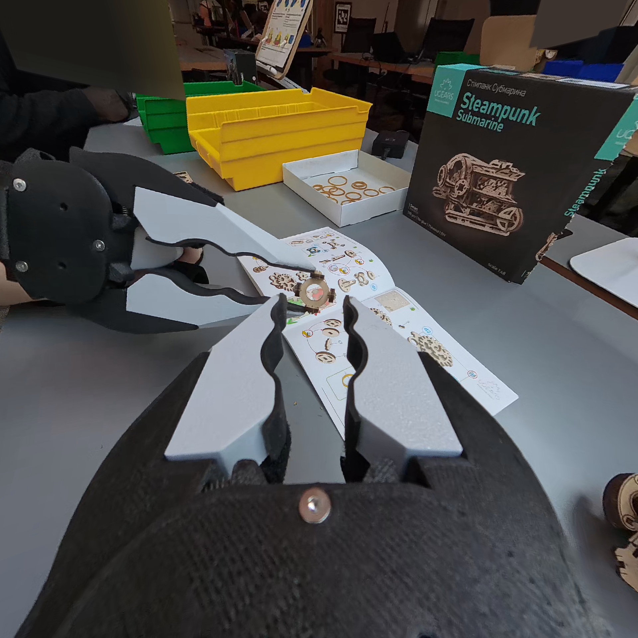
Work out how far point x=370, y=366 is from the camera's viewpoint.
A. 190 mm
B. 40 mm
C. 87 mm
C
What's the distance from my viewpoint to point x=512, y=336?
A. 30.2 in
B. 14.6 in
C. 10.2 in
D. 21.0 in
C
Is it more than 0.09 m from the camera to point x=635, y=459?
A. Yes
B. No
A
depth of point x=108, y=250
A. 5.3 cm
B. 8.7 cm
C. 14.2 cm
C
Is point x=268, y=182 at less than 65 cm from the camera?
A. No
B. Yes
B
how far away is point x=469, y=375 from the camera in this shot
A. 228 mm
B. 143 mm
A
